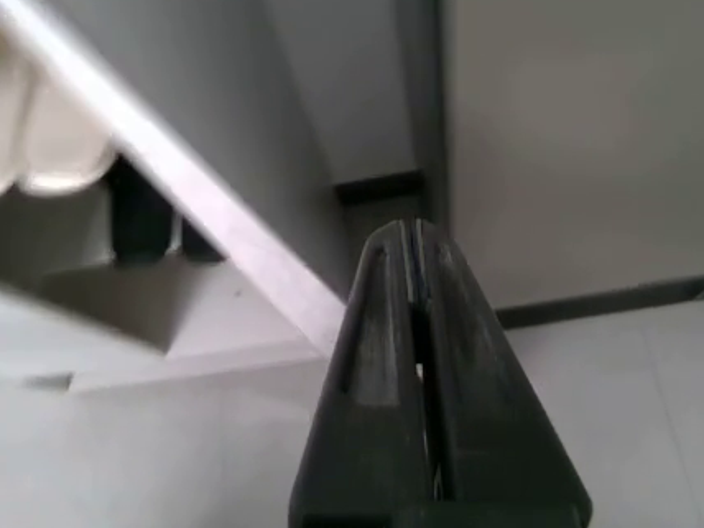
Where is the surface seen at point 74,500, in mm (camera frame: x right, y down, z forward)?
(-514, 439, 1007)

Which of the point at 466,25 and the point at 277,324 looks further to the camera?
the point at 277,324

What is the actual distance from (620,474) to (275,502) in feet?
1.93

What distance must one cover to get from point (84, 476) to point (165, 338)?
0.35 metres

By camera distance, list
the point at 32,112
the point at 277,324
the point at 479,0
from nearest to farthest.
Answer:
the point at 479,0 → the point at 32,112 → the point at 277,324

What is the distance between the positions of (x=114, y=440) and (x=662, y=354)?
100.6 centimetres

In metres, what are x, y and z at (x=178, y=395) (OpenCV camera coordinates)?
(-0.325, 0.245, 1.015)

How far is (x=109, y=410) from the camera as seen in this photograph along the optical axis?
103.2 cm

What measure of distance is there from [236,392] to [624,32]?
0.88m

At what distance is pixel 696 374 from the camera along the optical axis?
900 millimetres

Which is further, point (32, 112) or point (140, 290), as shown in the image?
point (140, 290)

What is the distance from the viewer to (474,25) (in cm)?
27.4

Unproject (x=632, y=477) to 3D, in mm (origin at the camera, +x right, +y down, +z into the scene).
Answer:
(465, 355, 874)

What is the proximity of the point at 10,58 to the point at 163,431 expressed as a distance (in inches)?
28.99

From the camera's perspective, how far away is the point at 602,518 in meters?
0.87

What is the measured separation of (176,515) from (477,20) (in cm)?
98.2

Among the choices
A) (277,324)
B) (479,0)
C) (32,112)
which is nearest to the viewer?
(479,0)

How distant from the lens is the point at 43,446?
1.04 m

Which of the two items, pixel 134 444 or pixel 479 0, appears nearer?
pixel 479 0

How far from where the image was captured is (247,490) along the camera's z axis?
0.96m

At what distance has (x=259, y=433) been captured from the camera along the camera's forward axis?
0.98m

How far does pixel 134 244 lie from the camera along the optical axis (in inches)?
26.97

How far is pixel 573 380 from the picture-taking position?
924mm
